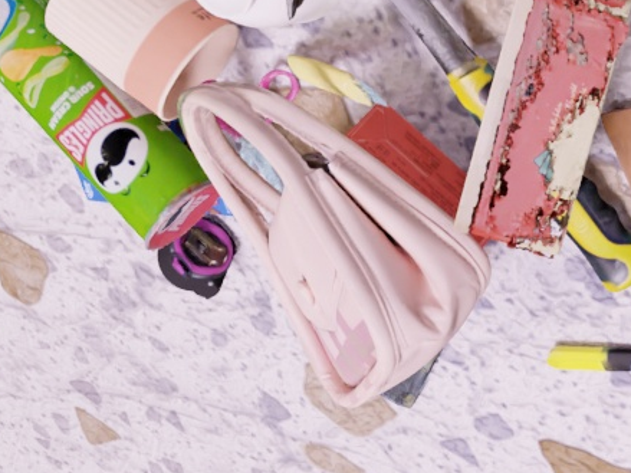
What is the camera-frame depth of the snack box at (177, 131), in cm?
102.6
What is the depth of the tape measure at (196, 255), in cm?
103.9
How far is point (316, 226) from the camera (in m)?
0.805
